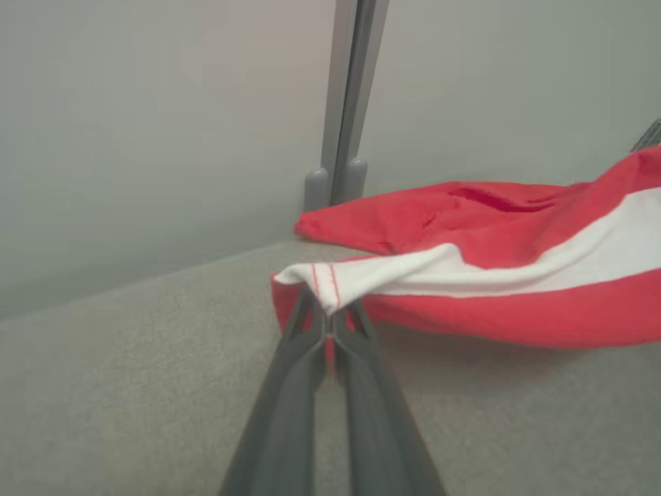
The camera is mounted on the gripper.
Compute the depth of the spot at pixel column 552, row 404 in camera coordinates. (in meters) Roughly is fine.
0.18 m.
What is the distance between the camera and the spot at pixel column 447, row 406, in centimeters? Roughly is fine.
That's 18 cm.
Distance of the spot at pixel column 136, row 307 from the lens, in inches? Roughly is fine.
About 8 in.
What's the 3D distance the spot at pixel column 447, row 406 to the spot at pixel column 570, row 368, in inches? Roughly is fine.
They're about 4 in apart.
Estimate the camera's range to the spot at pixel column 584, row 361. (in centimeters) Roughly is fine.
The depth is 21 cm.
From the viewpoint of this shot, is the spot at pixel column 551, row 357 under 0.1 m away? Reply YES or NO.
NO.
